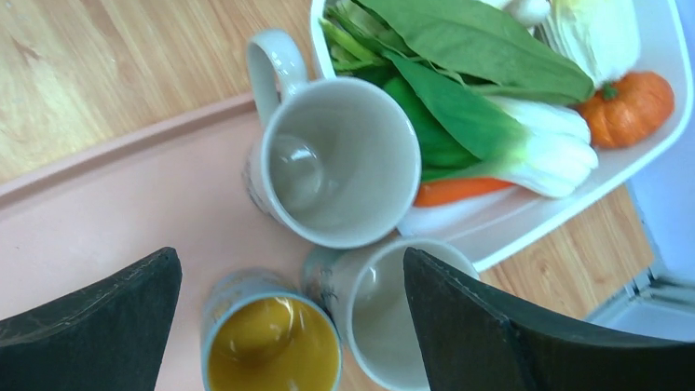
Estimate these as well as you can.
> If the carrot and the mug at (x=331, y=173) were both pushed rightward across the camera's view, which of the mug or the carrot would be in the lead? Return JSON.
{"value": "the carrot"}
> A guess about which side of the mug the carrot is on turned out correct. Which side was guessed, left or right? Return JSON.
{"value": "right"}
